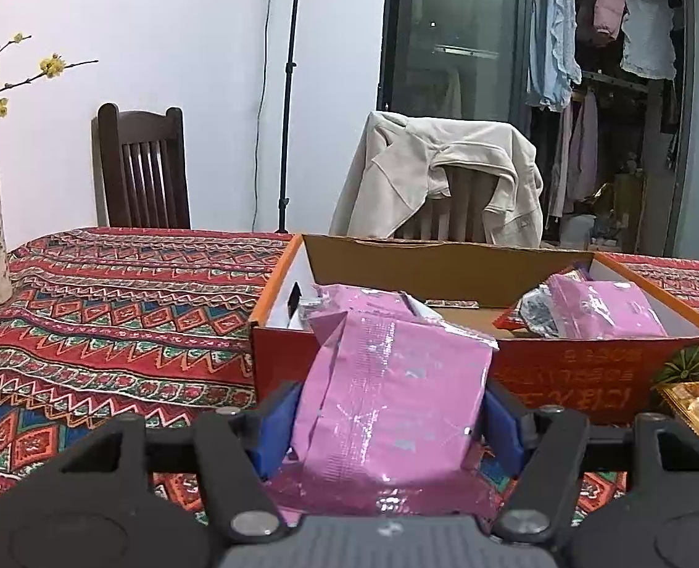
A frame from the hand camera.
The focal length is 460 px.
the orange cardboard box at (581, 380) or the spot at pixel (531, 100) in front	orange cardboard box at (581, 380)
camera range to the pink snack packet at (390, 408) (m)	0.13
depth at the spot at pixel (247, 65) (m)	1.61
